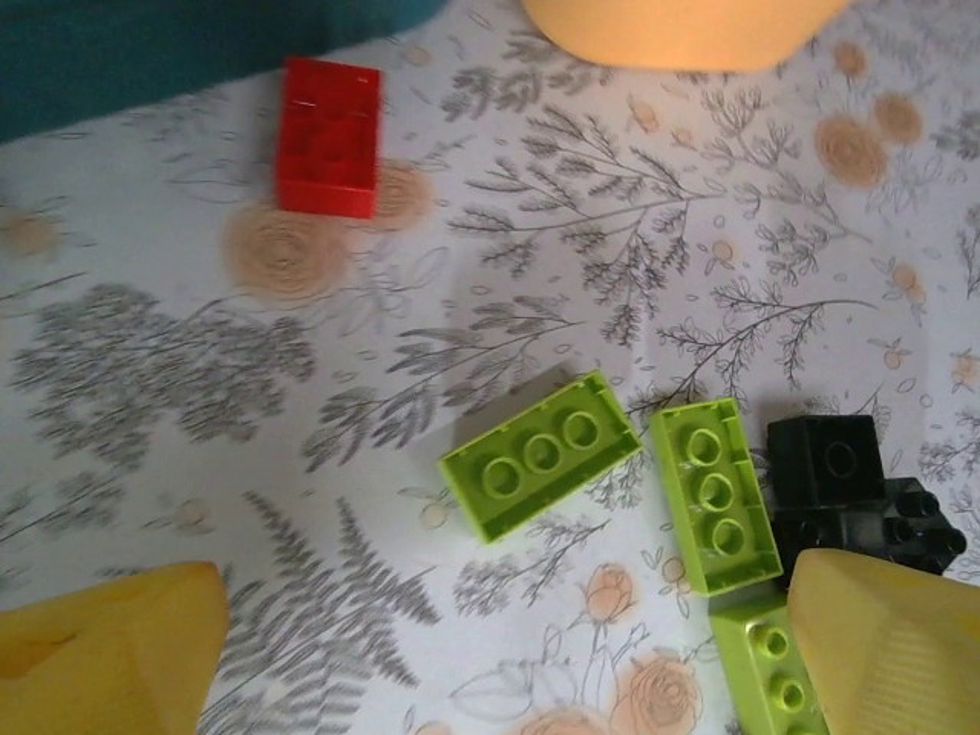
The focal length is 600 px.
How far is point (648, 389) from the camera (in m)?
0.225
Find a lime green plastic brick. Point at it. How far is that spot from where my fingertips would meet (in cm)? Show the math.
Where the fingertips would meet: at (506, 586), depth ~ 9.4 cm
Lime green plastic brick: at (518, 467), depth ~ 19.3 cm
Ahead = object depth - fingertip depth = 19.3 - 9.4 = 9.9 cm
Right of the fingertips ~ 0.6 cm
Down from the fingertips ~ -0.2 cm
Distance = sqrt(ahead**2 + right**2 + down**2) = sqrt(9.9**2 + 0.6**2 + (-0.2)**2) = 9.9 cm
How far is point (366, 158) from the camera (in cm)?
19.5
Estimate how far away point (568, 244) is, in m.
0.233
